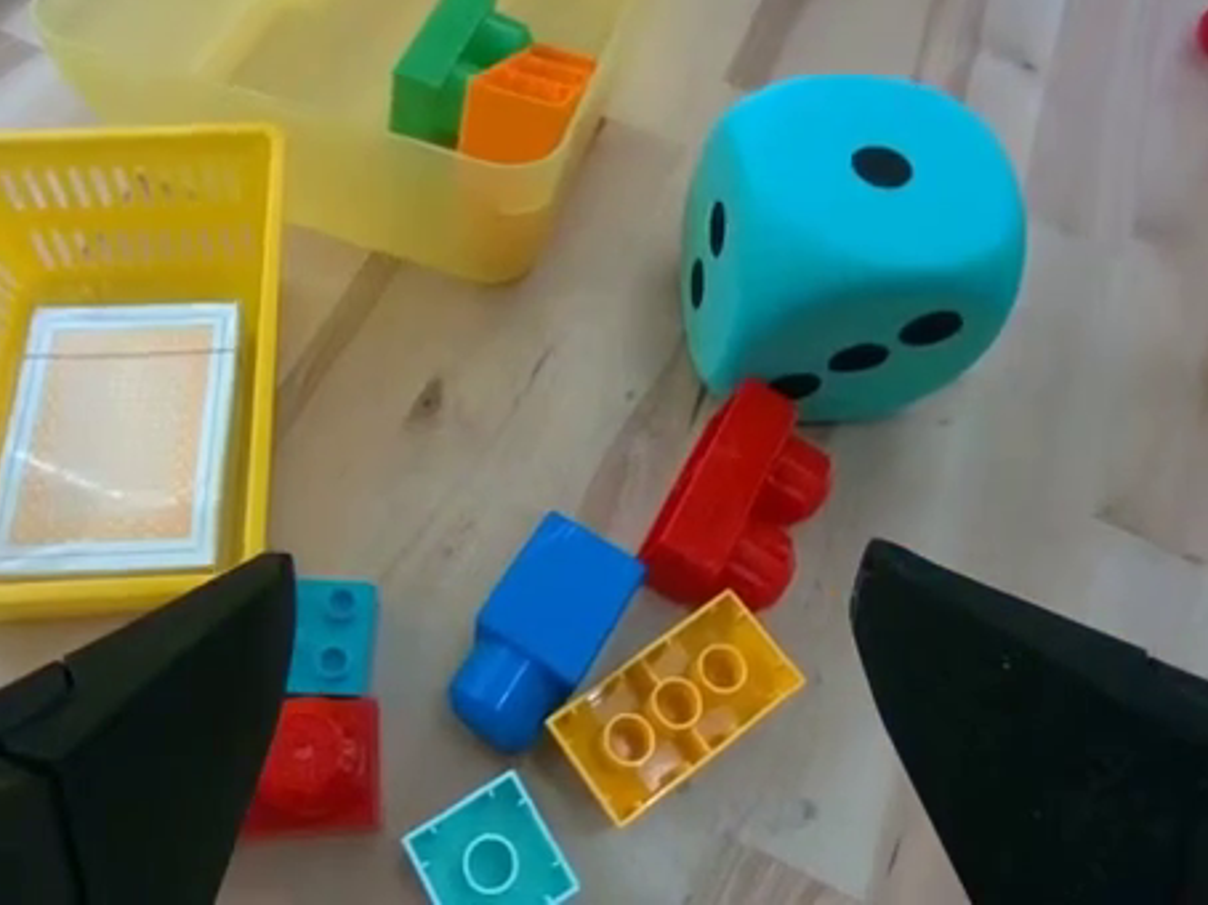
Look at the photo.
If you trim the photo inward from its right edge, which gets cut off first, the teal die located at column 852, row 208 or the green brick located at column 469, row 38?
the teal die
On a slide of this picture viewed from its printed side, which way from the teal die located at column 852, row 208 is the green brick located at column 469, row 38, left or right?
left
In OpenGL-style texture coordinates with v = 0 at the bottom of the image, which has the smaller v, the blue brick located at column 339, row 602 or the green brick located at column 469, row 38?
the blue brick
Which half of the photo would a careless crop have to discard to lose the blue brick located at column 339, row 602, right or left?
left
